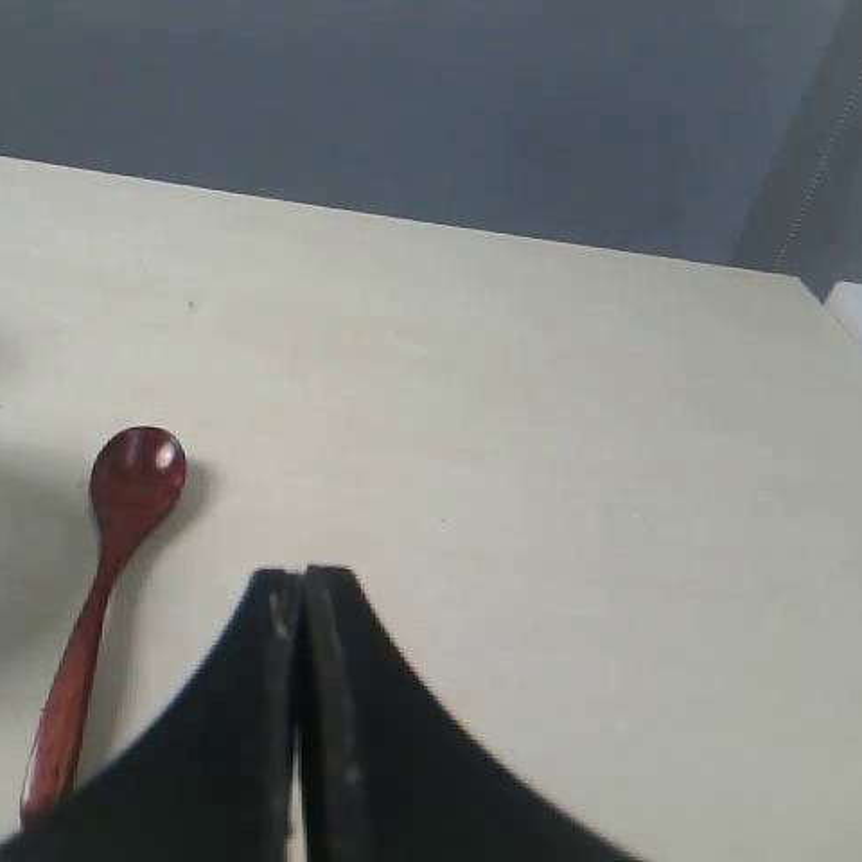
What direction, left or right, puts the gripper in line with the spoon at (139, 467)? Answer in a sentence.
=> Aligning the TCP with the spoon at (139, 467) requires a shift to the left.
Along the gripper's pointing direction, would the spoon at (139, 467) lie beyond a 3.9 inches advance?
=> Yes
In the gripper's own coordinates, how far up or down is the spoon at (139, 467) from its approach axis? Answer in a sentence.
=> In the end effector's frame, the vertical correction needed to align with the spoon at (139, 467) is 3.5 inches down.
